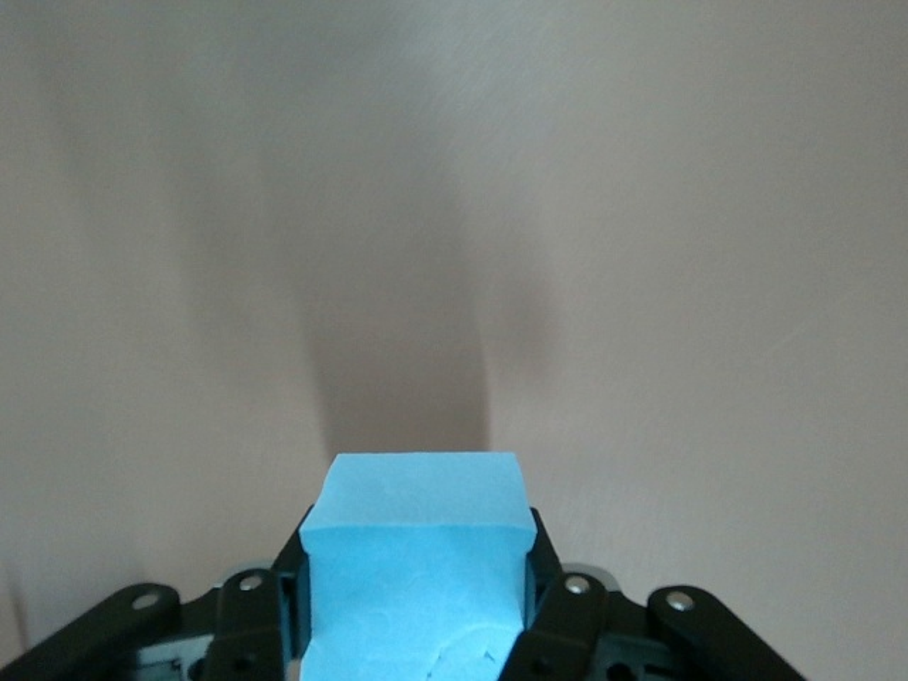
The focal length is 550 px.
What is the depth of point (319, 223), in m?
0.223
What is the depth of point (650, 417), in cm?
22.3
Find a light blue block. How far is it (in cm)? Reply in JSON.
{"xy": [417, 539], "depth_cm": 12.7}
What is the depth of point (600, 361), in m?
0.222
